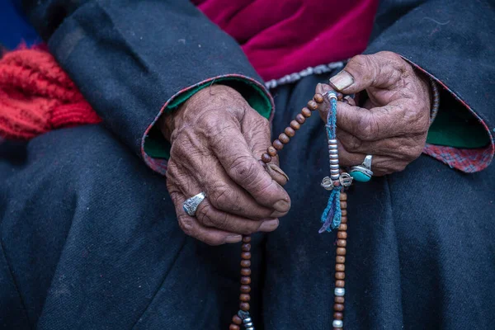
the blue tassel at [335, 194] length - 10.0 cm
distance camera to the blue tassel at [335, 194] - 52.0 cm
